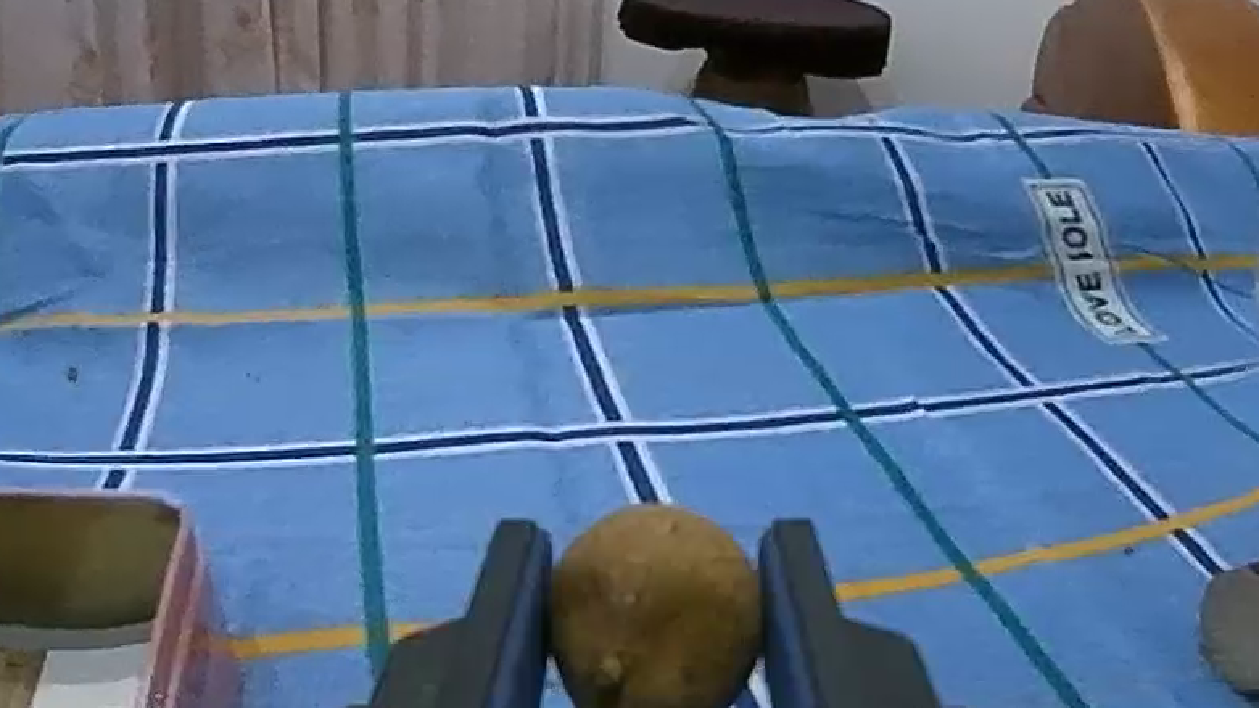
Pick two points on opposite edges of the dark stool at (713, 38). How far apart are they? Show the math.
Actual size ≈ 58.1 cm
Opposite edges: (618, 25), (886, 64)
Size in the image = √((886 - 618)² + (64 - 25)²) = 271 px
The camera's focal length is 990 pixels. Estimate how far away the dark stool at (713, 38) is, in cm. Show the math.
Distance = focal length · actual size / size in the image = 990 · 58.1 / 271 = 212.2 cm
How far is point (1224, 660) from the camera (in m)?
0.210
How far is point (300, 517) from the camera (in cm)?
25.2
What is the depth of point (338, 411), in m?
0.301
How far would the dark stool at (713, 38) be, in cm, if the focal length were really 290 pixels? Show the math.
Distance = focal length · actual size / size in the image = 290 · 58.1 / 271 = 62.2 cm
